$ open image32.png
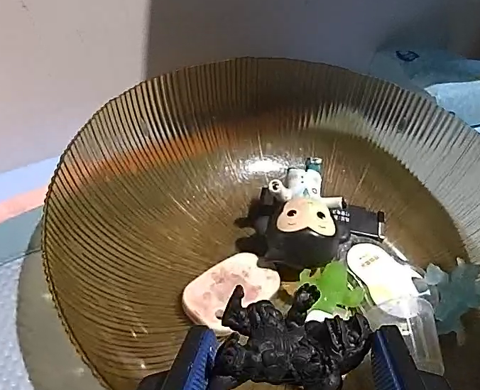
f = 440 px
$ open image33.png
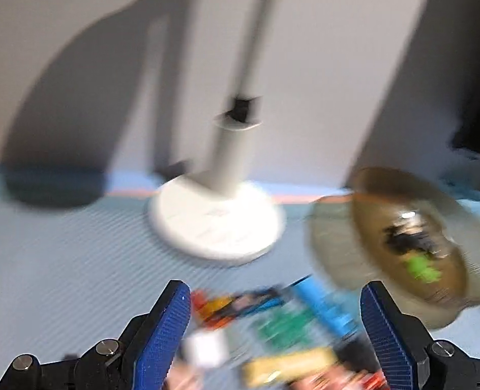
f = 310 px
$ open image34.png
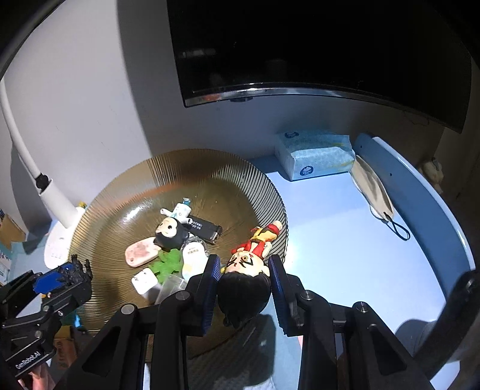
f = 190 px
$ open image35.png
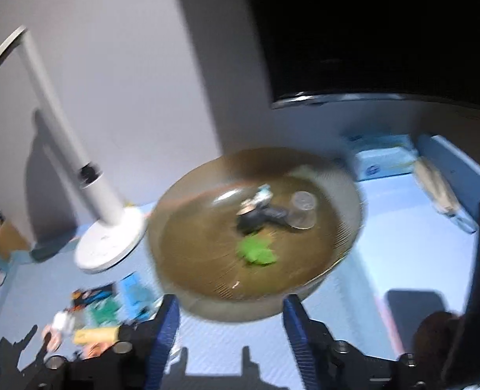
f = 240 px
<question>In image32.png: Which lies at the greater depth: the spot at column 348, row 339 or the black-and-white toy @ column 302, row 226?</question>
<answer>the black-and-white toy @ column 302, row 226</answer>
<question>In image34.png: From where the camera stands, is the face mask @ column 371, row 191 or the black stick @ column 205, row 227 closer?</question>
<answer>the black stick</answer>
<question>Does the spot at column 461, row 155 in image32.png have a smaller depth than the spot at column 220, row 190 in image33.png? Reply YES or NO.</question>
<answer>YES</answer>
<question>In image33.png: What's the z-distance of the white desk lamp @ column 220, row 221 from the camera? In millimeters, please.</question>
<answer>roughly 359 millimetres</answer>
